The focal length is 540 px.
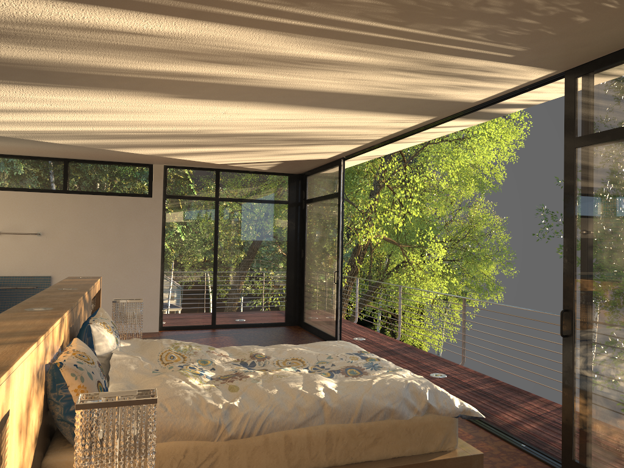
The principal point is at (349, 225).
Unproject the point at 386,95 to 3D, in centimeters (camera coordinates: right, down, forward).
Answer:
(24, -83, 345)

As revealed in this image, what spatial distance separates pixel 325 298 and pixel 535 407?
11.8 ft

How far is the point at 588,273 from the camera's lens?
316 cm

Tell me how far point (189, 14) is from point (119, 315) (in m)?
3.42

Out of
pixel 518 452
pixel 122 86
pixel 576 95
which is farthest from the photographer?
pixel 518 452

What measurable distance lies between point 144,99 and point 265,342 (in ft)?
16.5

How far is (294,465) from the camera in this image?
8.50 ft

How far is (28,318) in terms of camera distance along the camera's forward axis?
2651mm

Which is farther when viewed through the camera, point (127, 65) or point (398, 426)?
point (398, 426)

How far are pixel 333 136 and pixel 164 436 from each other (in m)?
3.20

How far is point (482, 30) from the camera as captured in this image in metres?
2.32

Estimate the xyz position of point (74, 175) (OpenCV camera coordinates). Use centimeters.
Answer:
(-392, -71, 765)

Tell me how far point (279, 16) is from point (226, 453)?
1902 mm

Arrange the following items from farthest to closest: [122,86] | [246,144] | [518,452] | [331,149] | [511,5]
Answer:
[331,149]
[246,144]
[518,452]
[122,86]
[511,5]

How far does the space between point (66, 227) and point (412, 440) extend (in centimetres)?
646

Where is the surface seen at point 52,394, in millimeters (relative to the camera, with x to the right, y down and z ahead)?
(-1277, 723, 2309)

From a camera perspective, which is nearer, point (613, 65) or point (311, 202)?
point (613, 65)

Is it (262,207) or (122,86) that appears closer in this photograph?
(122,86)

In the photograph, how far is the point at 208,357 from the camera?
3.40 metres

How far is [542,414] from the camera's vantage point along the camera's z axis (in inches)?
174

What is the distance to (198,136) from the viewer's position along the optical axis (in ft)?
13.4

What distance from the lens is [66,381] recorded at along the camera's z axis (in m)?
2.32

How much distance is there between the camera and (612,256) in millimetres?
2996
